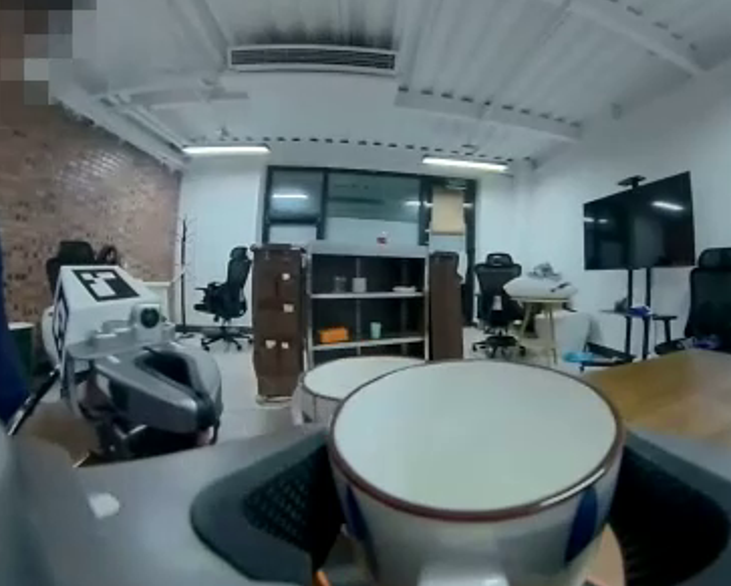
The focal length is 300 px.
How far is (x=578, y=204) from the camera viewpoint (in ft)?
9.74

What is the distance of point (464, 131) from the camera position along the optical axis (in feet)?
12.23

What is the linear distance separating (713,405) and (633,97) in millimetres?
3591

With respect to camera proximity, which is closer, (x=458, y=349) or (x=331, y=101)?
(x=458, y=349)

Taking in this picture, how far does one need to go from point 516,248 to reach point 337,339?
140.57 inches

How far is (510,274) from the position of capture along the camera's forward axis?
2938 mm

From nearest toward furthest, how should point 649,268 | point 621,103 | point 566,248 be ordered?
1. point 649,268
2. point 621,103
3. point 566,248

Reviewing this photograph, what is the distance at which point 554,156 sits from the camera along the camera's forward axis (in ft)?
11.54

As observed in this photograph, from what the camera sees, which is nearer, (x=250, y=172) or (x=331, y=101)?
(x=331, y=101)

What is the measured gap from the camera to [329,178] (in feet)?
16.22

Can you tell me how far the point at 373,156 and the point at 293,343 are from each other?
12.343 feet

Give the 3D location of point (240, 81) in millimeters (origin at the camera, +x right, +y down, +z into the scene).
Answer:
(-1253, -1837, 2511)

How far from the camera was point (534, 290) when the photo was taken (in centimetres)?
235.8

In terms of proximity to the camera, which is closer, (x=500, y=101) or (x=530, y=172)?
(x=500, y=101)

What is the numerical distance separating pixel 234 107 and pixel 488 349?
4.18m

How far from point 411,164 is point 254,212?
2541mm

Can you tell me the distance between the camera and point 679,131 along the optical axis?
4.744ft

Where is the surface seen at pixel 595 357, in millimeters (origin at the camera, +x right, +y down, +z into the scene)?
(2406, 752, 2589)

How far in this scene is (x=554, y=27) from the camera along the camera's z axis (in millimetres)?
1520

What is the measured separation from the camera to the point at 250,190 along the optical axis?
471.1cm

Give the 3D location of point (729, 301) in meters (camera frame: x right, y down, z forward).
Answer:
(2.270, 0.086, 1.012)

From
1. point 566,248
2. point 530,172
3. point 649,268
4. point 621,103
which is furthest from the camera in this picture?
point 530,172

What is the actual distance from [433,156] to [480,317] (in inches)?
96.71
